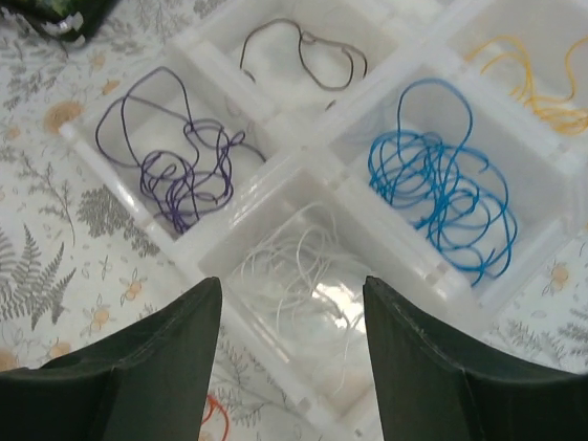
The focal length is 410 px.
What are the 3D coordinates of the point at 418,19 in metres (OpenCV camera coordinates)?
(0.124, -0.199, 0.411)

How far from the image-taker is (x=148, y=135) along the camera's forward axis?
1.265 ft

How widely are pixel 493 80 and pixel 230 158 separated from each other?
255 millimetres

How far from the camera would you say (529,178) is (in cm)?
29.8

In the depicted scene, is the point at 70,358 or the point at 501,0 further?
the point at 501,0

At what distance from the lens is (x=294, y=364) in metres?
0.324

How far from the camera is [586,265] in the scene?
333 mm

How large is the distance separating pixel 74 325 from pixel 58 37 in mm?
276

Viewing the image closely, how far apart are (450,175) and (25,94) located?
0.416 metres

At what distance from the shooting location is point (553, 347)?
0.317 metres

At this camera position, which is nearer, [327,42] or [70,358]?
[70,358]

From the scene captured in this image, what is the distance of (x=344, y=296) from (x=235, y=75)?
7.59 inches

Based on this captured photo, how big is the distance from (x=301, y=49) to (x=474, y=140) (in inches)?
7.49

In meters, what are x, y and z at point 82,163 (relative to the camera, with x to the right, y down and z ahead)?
(-0.200, -0.053, 0.388)

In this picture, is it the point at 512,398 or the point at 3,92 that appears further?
the point at 3,92

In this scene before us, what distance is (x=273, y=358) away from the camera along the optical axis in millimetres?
254

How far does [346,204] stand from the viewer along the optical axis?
278 mm

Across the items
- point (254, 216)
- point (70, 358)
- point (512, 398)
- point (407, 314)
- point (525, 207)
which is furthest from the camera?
point (525, 207)

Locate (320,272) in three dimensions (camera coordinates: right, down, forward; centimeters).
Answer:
(2.2, 4.3, 33.9)

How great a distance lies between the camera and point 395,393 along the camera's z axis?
102mm

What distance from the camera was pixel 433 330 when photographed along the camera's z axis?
0.307 feet

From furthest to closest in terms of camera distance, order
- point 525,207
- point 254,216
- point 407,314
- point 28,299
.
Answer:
point 28,299
point 525,207
point 254,216
point 407,314

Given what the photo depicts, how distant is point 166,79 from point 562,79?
1.141 feet
